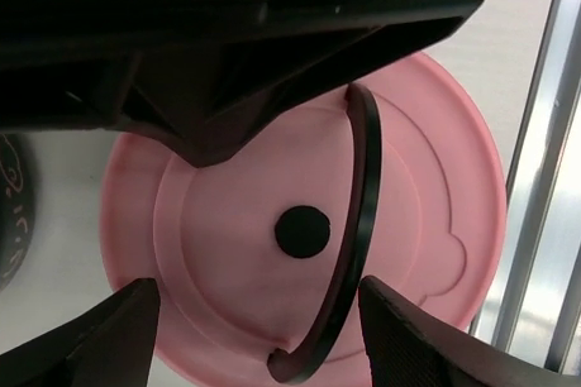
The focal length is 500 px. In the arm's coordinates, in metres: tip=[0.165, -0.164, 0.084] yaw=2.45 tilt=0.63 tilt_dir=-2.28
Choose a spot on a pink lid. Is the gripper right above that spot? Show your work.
Pink lid: pixel (189, 228)
Going straight down, the gripper lands at: (253, 287)
Offset right in the image ≈ -0.020 m
Offset up in the image ≈ 0.019 m
Image right, in the arm's axes = (cos(yaw), sin(yaw)) = (cos(2.45), sin(2.45)) = (-0.770, 0.638)
Image up, in the arm's axes = (-sin(yaw), cos(yaw)) = (-0.638, -0.770)
Move = offset right × image right + offset up × image up = -0.020 × (-0.770, 0.638) + 0.019 × (-0.638, -0.770) = (0.003, -0.027) m
Target = tip + move = (0.165, -0.164) + (0.003, -0.027) = (0.168, -0.191) m
Length of the move = √(0.003² + (-0.027)²) = 0.027 m
Lined up (within 0.02 m)? 0.027 ≥ 0.02, so no
